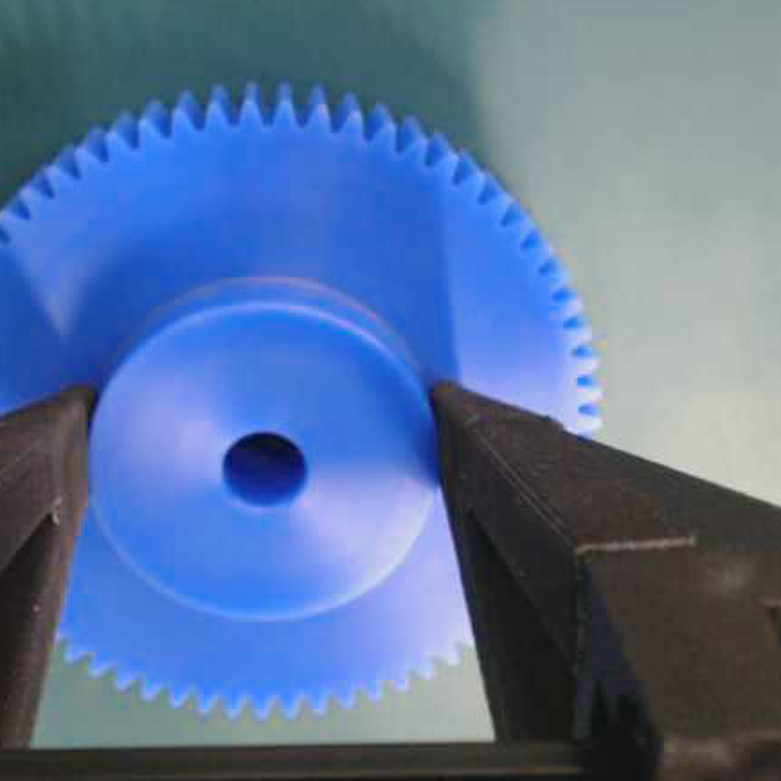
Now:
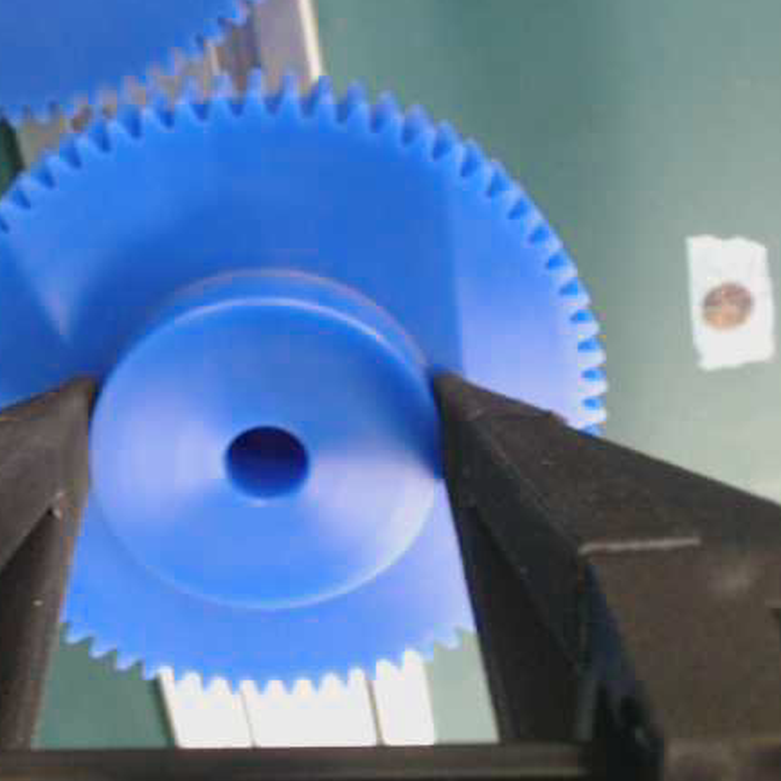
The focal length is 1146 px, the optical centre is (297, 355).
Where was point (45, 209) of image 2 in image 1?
moved
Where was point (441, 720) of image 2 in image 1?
out of view
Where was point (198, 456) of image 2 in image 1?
moved
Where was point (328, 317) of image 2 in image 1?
moved
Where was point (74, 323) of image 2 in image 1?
moved
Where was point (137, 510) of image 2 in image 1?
moved
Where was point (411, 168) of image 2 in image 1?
moved
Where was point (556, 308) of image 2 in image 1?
moved
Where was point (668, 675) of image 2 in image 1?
on the gripper
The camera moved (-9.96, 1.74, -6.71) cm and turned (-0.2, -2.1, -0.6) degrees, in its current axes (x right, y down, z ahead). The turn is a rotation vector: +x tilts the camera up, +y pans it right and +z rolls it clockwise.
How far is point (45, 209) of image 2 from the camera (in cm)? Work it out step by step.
In image 1: it moved, so can't triangulate
Depth ≈ 15.7 cm
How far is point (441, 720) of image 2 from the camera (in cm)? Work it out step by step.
In image 1: out of view, so can't triangulate
Depth ≈ 31.9 cm
